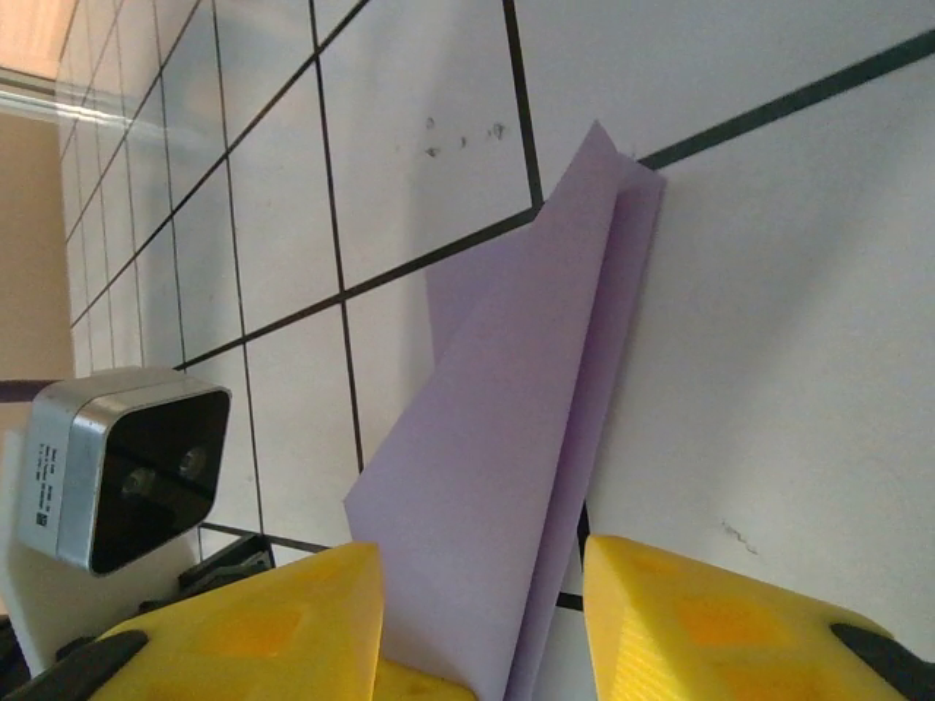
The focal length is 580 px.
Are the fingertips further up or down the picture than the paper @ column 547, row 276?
In the picture, the fingertips appear further down.
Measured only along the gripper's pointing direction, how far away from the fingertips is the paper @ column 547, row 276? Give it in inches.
About 2.3 in along the axis.
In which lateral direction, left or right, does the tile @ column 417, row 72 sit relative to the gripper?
Left, judging by the image.
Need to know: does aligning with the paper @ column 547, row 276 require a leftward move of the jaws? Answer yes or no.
No
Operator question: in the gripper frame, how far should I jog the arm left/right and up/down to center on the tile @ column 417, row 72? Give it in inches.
To center the tile @ column 417, row 72 on the tool axis, the gripper moves 0.7 in to the left and 2.8 in up.
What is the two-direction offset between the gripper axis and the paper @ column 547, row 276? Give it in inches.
It's 0.6 in to the right and 1.2 in up.
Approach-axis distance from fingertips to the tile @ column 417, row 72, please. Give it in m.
Still 0.138 m.
